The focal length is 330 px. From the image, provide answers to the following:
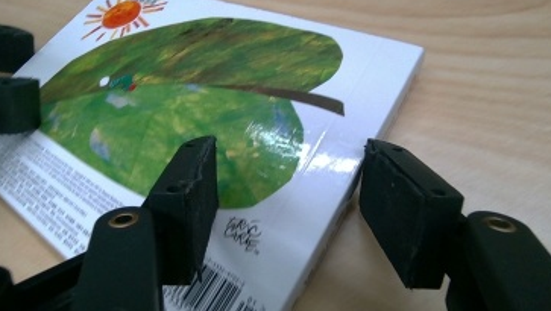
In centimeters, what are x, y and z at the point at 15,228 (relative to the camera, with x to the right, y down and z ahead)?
(-11.0, 3.1, 13.4)

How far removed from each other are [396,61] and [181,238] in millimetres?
89

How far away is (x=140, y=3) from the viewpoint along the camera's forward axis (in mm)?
175

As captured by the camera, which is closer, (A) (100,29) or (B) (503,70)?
(B) (503,70)

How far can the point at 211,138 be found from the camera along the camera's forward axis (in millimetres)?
96

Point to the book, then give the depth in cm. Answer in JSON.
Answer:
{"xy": [192, 108], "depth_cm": 12.2}

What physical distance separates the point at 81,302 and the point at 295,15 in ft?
0.51

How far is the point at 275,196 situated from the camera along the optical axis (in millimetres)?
95

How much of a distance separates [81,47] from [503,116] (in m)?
0.19

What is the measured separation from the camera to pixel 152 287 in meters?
0.05

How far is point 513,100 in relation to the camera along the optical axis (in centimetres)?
12.3

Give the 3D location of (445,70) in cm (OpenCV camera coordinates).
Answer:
(6.8, -3.4, 13.4)

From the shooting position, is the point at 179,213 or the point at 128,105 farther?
the point at 128,105

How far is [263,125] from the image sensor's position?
0.355 feet

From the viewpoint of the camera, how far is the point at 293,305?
0.310 ft

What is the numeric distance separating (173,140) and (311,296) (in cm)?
6.9

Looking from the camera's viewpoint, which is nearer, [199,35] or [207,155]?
[207,155]

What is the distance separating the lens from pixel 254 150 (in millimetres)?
103
